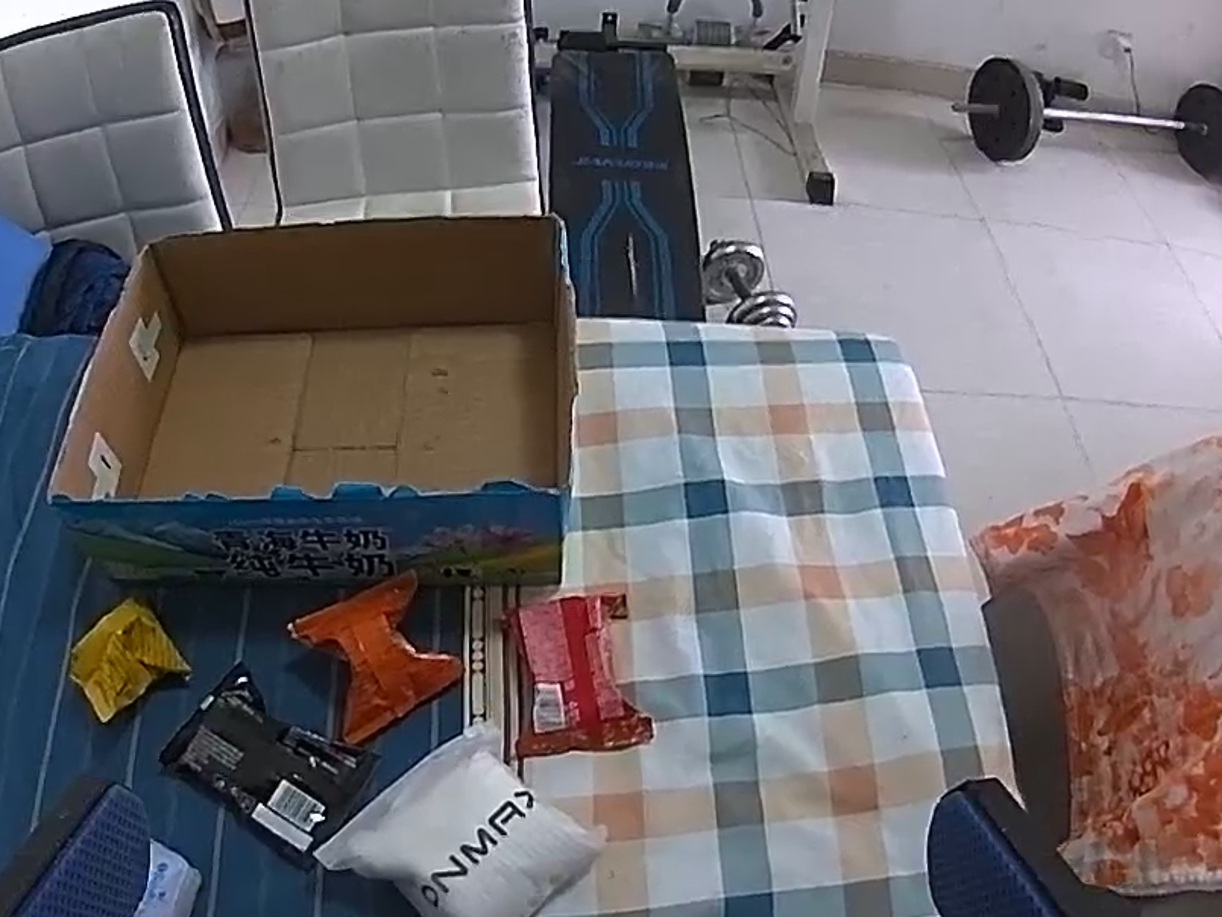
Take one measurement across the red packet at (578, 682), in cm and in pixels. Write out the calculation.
True span ≈ 9.4 cm
Edge pixels: (571, 595), (584, 749)
Span in pixels = √((584 - 571)² + (749 - 595)²) = 155 px
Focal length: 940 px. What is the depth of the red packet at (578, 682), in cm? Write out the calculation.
Depth = focal length × true span / span in pixels = 940 × 9.4 / 155 = 57.0 cm
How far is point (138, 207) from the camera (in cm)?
112.1
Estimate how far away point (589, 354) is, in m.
0.706
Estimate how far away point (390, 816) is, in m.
0.476
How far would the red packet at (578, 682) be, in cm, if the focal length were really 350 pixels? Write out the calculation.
Depth = focal length × true span / span in pixels = 350 × 9.4 / 155 = 21.2 cm
